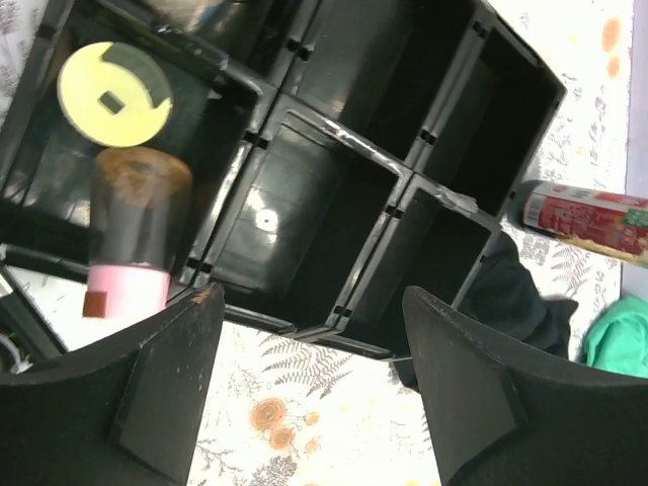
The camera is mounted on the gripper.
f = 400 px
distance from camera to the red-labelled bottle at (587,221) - 39cm
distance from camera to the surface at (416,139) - 30cm
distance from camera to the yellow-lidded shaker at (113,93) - 18cm
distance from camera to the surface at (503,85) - 40cm
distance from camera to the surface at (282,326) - 35cm
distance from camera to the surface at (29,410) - 5cm
